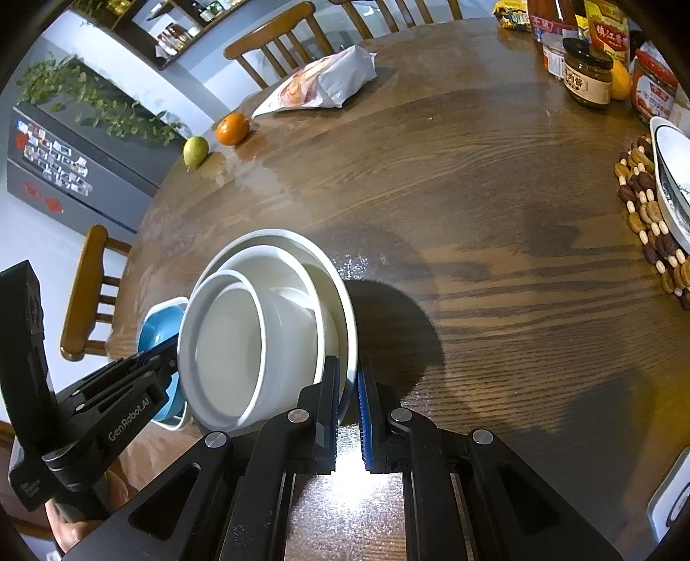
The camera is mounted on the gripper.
<question>I want to know how far the surface at (396,171) is from the camera.
A. 41.2 centimetres
B. 20.8 centimetres
C. 161.4 centimetres
D. 81.5 centimetres</question>
<answer>B. 20.8 centimetres</answer>
<question>camera to the surface at (364,199) distance pls
A. 11.6 centimetres
B. 21.4 centimetres</question>
<answer>B. 21.4 centimetres</answer>
<question>Give the depth of the surface at (272,449) relative to the camera.
A. 6.2 centimetres
B. 9.1 centimetres</question>
<answer>A. 6.2 centimetres</answer>
